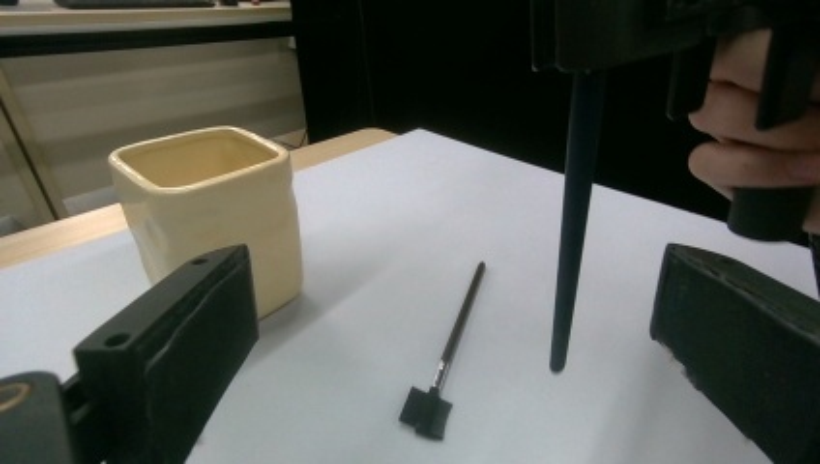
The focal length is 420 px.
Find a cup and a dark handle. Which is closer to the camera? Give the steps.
Cup: pixel (229, 190), depth ≈ 22.2 cm
Dark handle: pixel (766, 211), depth ≈ 16.0 cm
Depths: 16.0 < 22.2
Answer: dark handle
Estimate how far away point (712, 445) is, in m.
0.22
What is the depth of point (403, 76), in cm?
131.3
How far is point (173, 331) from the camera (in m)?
0.06
